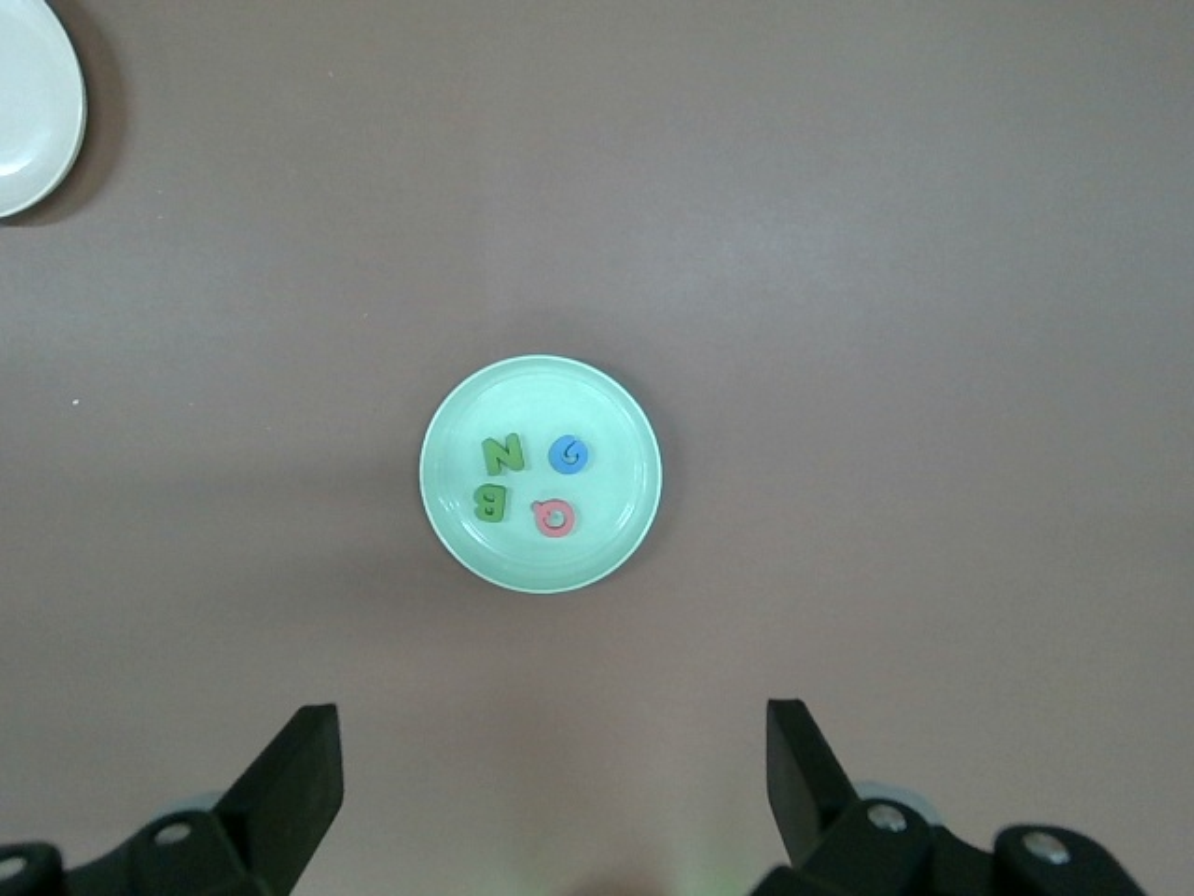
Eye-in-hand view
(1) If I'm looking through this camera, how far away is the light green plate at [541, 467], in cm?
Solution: Roughly 61.1 centimetres.
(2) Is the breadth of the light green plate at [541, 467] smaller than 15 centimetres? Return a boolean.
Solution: false
